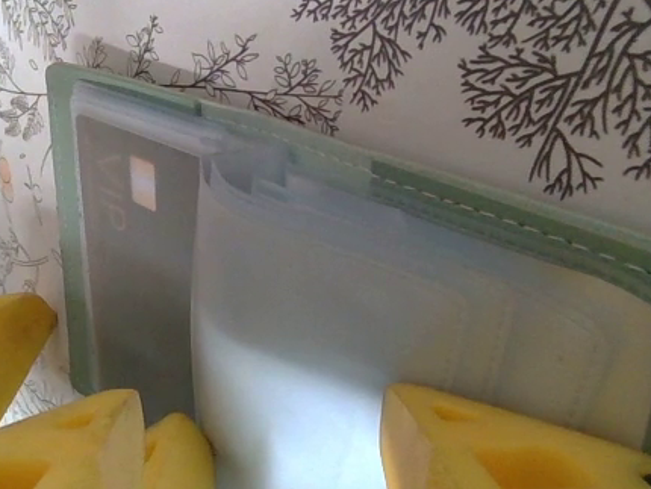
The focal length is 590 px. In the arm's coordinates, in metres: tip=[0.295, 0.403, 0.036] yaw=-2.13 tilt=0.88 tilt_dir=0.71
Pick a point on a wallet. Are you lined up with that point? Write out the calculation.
Wallet: at (268, 271)
Spot straight below the gripper: (305, 392)
Error right in the image ≈ -0.006 m
Error up in the image ≈ 0.020 m
Image right, in the arm's axes = (cos(yaw), sin(yaw)) = (cos(-2.13), sin(-2.13)) = (-0.531, -0.848)
Image up, in the arm's axes = (-sin(yaw), cos(yaw)) = (0.848, -0.531)
Move = error right × image right + error up × image up = -0.006 × (-0.531, -0.848) + 0.020 × (0.848, -0.531) = (0.020, -0.006) m
New position = tip + move = (0.295, 0.403) + (0.020, -0.006) = (0.315, 0.397) m
Distance to move = √(0.020² + (-0.006)²) = 0.021 m
Lined up (within 0.02 m)? 0.021 ≥ 0.02, so no
